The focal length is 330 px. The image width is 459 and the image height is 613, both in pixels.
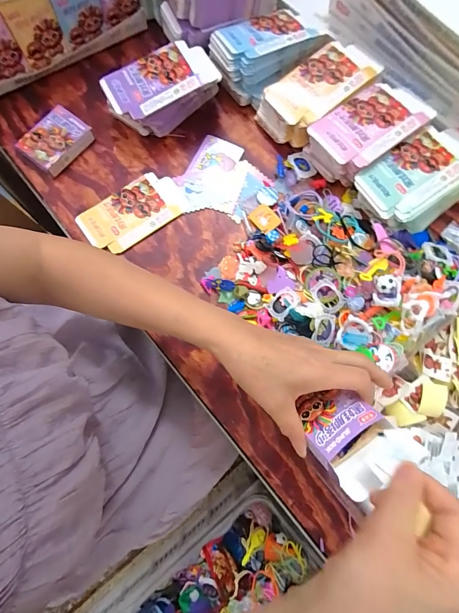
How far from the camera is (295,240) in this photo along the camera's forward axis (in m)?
0.439

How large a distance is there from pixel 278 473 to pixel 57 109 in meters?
0.593

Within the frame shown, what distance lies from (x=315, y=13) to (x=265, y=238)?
368mm

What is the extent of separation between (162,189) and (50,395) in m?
0.334

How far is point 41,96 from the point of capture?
51.4 centimetres

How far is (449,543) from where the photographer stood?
0.670 ft

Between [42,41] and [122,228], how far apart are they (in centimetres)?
29.9

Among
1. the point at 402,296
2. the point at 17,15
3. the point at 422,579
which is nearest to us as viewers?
the point at 422,579

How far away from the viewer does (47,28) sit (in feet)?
1.532

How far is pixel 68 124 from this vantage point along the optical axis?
1.570ft

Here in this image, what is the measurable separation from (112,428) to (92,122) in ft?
1.488

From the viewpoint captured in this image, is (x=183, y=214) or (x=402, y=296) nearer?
(x=402, y=296)

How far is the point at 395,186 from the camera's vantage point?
1.443 feet

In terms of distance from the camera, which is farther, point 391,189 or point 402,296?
point 391,189

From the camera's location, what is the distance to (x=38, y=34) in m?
0.467

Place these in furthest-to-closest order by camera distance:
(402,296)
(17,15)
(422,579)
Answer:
(17,15), (402,296), (422,579)

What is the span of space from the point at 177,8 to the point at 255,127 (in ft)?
0.635

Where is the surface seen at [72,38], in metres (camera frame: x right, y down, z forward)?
(-0.238, -0.405, 0.497)

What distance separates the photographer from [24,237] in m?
0.314

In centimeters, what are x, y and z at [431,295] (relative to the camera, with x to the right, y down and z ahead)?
(24.6, -1.3, 40.0)

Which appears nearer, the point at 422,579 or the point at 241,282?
the point at 422,579

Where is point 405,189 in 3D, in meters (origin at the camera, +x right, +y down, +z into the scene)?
(0.234, -0.154, 0.437)

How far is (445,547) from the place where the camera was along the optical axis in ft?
0.665
